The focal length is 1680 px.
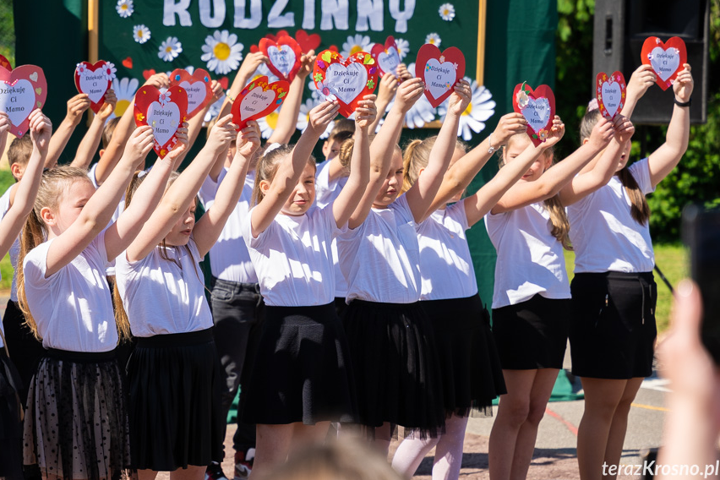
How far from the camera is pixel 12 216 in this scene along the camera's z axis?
5255 millimetres

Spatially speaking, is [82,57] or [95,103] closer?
[95,103]

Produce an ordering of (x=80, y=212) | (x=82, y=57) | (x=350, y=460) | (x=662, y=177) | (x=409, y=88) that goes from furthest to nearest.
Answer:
(x=82, y=57) > (x=662, y=177) > (x=409, y=88) > (x=80, y=212) > (x=350, y=460)

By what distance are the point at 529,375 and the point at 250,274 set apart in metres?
1.80

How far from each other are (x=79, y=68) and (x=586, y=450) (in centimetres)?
310

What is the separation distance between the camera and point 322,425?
6457mm

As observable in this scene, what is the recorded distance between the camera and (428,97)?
721cm

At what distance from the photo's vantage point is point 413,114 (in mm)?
10867

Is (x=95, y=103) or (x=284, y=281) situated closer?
(x=284, y=281)

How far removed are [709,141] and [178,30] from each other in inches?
747

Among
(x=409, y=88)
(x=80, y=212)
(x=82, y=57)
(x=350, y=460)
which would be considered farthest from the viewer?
(x=82, y=57)

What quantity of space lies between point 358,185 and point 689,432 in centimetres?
457

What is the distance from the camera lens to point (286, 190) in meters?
6.05

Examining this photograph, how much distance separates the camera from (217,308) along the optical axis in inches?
333

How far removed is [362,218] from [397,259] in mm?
248

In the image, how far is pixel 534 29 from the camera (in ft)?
36.3

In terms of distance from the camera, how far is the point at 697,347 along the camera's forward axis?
170 centimetres

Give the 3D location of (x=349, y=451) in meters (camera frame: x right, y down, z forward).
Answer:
(-0.01, 0.26, 2.10)

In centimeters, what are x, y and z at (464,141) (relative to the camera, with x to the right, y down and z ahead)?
(69, -65, 1107)

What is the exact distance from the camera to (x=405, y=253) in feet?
22.1

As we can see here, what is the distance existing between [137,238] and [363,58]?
1361 mm

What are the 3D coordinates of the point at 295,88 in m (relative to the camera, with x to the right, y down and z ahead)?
(-0.34, -0.79, 8.80)

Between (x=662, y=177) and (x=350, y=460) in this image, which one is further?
(x=662, y=177)
